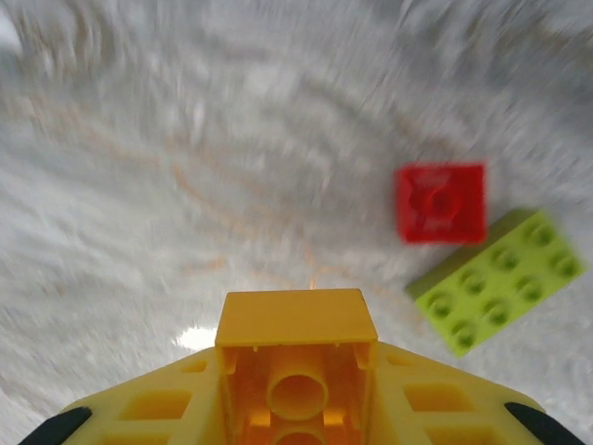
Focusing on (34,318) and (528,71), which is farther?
(34,318)

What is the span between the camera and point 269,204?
0.178 meters

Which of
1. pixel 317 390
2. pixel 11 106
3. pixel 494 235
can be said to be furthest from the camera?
pixel 11 106

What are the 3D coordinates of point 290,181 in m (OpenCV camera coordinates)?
(-0.003, -0.019, 0.176)

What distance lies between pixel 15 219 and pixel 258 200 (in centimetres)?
12.5

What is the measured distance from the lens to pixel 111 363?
19.3 cm

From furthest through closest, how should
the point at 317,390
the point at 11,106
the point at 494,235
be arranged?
the point at 11,106
the point at 494,235
the point at 317,390

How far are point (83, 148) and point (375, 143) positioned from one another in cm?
13.9

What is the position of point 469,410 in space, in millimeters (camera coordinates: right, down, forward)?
(29, 31, 63)

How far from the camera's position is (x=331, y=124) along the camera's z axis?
6.76 inches

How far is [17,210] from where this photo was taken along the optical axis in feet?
0.614

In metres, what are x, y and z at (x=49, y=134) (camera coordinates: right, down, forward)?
(-0.120, -0.043, 0.182)

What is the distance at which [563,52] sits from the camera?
0.530ft

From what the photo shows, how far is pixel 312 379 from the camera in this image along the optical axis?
83 mm

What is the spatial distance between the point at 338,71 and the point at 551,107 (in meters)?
0.093

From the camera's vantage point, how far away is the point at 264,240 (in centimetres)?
18.0

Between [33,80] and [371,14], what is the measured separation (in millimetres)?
161

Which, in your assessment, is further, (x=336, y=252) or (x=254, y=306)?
(x=336, y=252)

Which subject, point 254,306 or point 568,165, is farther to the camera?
point 568,165

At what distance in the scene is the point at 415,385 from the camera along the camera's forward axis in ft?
0.231

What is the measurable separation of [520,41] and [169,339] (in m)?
0.211

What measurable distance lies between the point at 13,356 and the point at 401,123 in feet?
0.749

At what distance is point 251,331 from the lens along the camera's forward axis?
0.077 m
